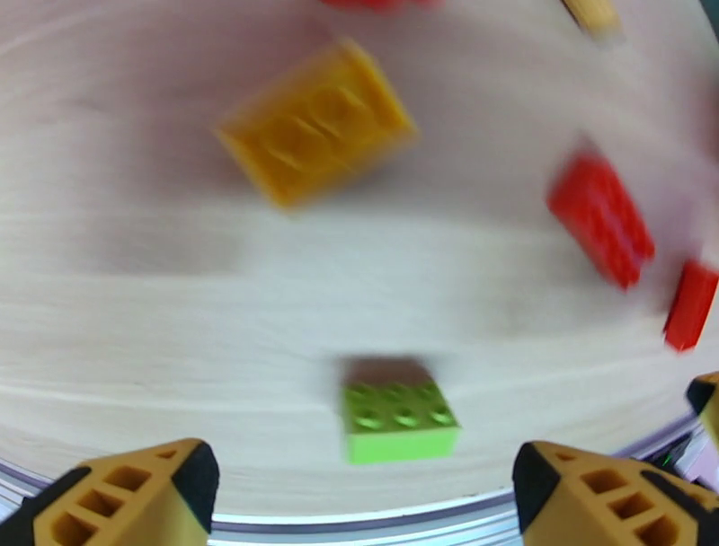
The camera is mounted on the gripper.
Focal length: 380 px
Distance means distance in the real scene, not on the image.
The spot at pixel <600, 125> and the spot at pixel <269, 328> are 17.6cm apart.
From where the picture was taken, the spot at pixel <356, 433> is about 13.9cm away.
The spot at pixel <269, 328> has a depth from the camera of 14.9cm.
